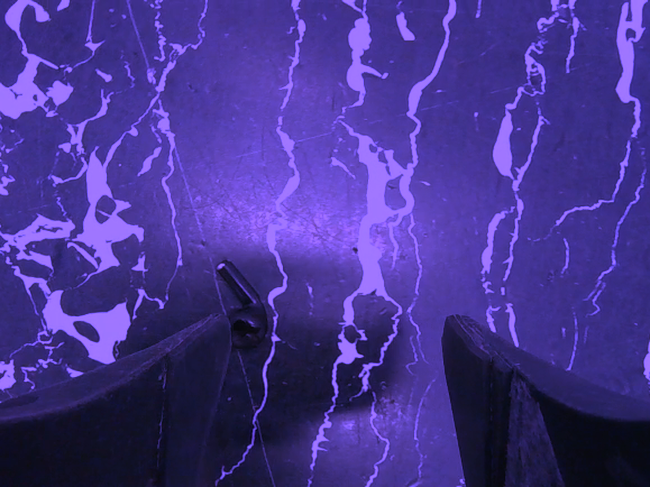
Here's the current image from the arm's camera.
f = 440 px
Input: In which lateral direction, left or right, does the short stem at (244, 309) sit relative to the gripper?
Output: left
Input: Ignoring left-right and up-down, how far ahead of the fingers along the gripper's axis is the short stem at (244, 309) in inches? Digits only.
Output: 0.5
